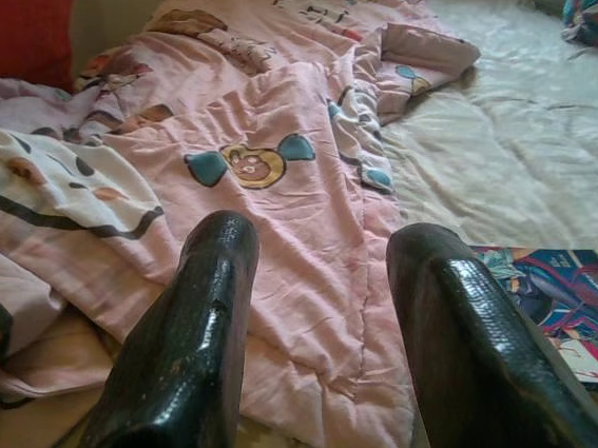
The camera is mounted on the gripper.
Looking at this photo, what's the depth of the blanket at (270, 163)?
18.7 in.
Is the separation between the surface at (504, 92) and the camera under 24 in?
no
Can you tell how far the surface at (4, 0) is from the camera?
Roughly 19.9 in.
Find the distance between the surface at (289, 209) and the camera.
I'd say 17.2 in.
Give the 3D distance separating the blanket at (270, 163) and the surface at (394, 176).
They're about 6.8 in apart.
